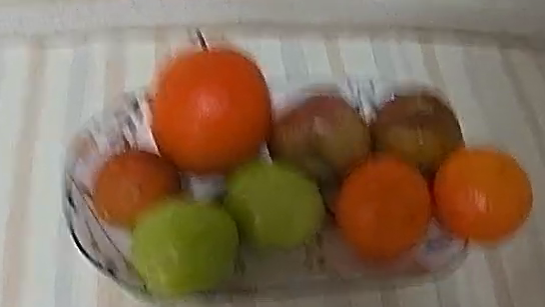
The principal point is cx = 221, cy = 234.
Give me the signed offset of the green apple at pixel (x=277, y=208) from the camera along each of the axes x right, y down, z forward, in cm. 2.8, -2.1, 35.2
